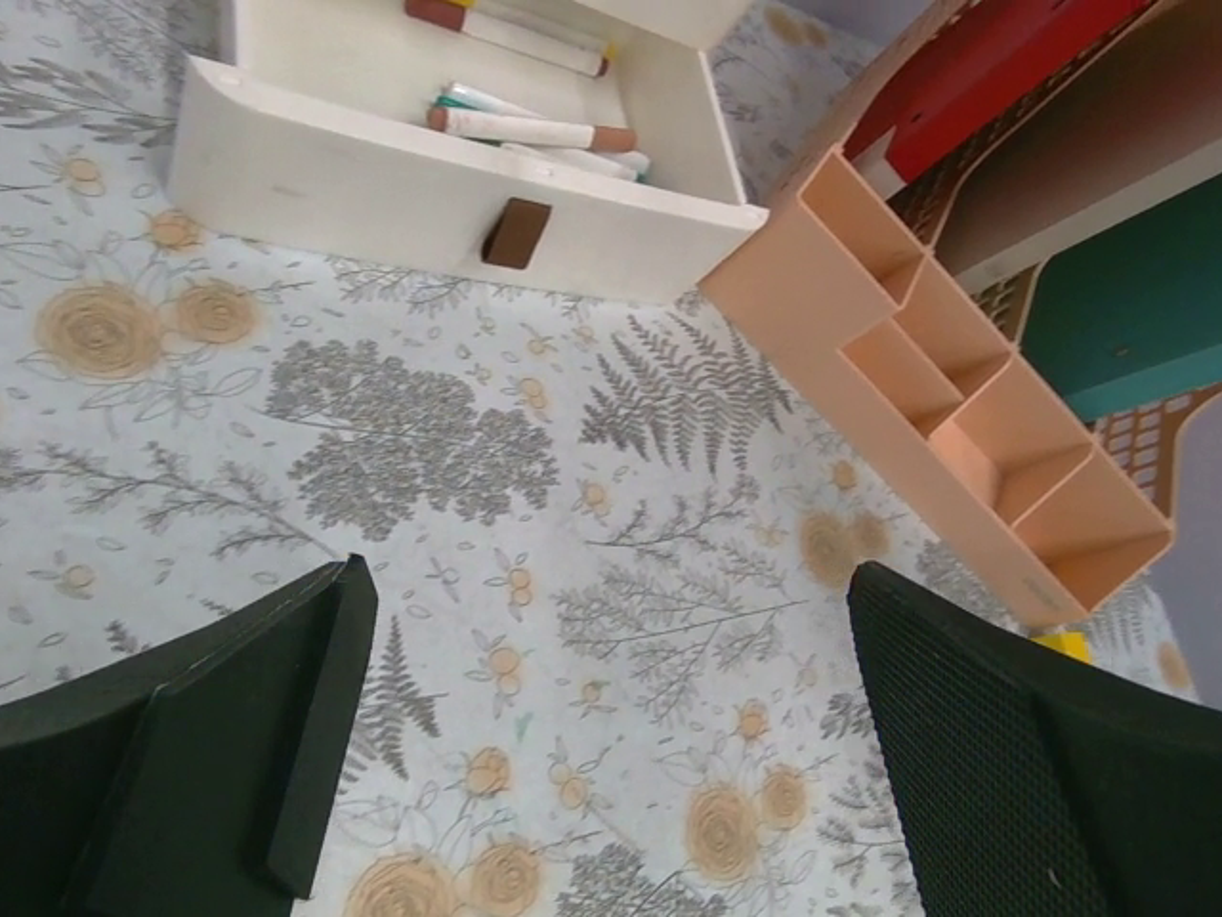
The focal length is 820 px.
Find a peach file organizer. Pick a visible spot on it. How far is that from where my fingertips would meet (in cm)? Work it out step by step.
Where the fingertips would meet: at (606, 571), depth ≈ 14.9 cm
Peach file organizer: at (837, 295), depth ≈ 44.9 cm
Forward = object depth - fingertip depth = 44.9 - 14.9 = 30.0 cm
Right of the fingertips ≈ 12.2 cm
Down from the fingertips ≈ -11.3 cm
Straight-line distance = √(forward² + right² + down²) = √(30.0² + 12.2² + (-11.3)²) = 34.3 cm
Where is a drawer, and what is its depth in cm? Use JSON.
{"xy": [314, 167], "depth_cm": 31.5}
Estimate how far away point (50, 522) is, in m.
0.27
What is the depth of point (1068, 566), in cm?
55.2
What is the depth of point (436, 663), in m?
0.33
